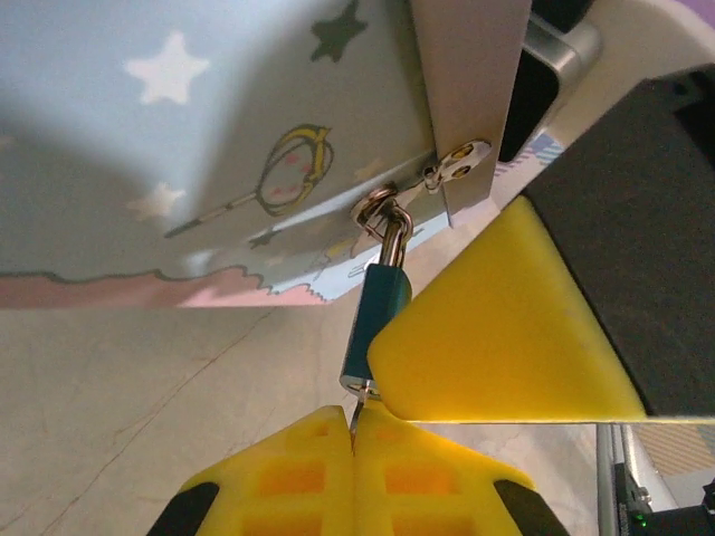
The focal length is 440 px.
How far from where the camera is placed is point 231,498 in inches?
2.37

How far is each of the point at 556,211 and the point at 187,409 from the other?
0.113m

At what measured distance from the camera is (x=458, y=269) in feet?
0.231

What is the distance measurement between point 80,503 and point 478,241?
4.08 inches

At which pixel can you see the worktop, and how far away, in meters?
(145, 412), 0.119 meters

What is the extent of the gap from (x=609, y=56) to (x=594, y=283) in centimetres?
9.0

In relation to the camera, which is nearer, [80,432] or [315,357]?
[80,432]

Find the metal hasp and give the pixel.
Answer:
[390,211]

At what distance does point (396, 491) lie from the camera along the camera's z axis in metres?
0.065

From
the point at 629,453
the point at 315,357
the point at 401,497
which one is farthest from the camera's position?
the point at 629,453

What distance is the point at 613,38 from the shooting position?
113 millimetres

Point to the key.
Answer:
[355,410]

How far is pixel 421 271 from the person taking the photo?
311mm

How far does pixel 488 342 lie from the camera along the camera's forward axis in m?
0.067

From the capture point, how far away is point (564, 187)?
0.063 m

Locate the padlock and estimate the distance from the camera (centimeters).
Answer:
[377, 317], 9.8 centimeters

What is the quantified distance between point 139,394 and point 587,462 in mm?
430

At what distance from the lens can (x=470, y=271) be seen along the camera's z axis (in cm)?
6.9

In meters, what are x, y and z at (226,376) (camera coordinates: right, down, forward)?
(-0.041, 0.035, 0.144)

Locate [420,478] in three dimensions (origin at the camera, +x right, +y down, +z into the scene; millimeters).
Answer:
(11, 34, 71)

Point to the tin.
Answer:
[222, 134]

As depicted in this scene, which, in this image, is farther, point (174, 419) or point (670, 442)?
point (670, 442)
